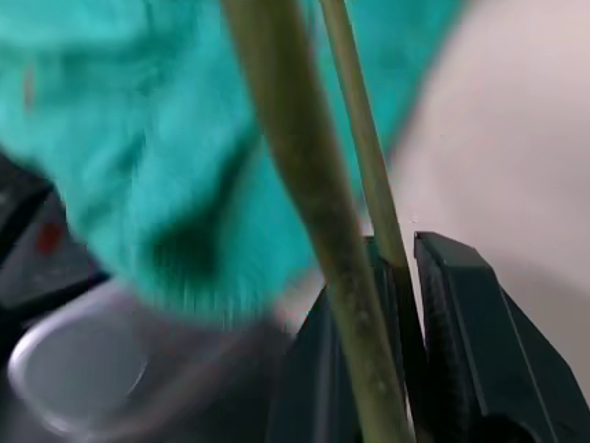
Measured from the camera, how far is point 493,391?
0.196ft

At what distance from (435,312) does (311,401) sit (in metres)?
0.023

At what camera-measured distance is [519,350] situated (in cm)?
6.5

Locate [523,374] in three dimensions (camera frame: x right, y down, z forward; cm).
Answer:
(2.7, 1.8, 6.2)

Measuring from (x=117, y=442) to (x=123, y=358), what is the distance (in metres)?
0.047

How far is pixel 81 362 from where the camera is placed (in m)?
0.298

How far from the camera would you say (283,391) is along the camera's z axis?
65 millimetres

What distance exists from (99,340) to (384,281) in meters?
0.260

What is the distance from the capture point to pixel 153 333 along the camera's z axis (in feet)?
1.008

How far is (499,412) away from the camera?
0.058 meters

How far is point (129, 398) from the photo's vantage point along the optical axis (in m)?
0.302

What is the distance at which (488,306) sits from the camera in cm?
7.0

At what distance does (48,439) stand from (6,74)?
0.204m

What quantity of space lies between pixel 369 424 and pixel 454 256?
2.9 centimetres

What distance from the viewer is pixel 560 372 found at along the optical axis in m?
0.063

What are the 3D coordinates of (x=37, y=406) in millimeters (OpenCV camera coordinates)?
(-132, 95, 296)

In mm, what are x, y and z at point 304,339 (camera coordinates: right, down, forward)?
(1, 15, 71)
